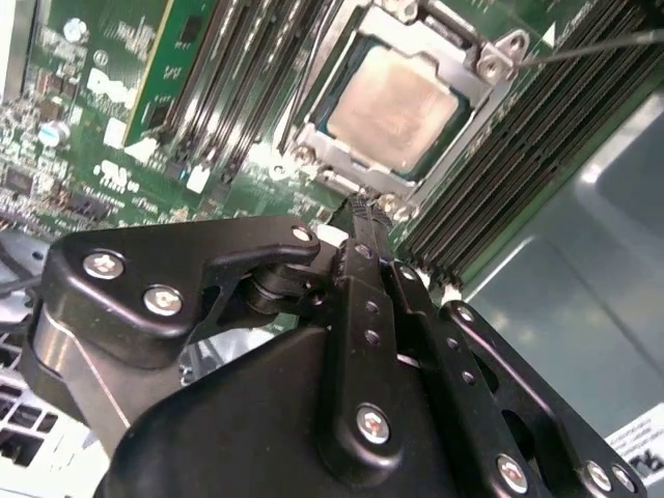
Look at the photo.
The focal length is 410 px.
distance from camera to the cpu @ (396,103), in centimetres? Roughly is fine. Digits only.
16
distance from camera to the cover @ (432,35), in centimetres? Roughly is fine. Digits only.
15
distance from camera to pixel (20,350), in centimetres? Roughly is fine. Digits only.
22
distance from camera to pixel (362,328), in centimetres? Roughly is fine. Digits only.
8
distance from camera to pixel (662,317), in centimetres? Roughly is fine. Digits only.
13
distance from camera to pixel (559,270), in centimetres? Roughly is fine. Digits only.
18
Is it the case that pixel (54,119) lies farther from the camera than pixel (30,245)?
Nope
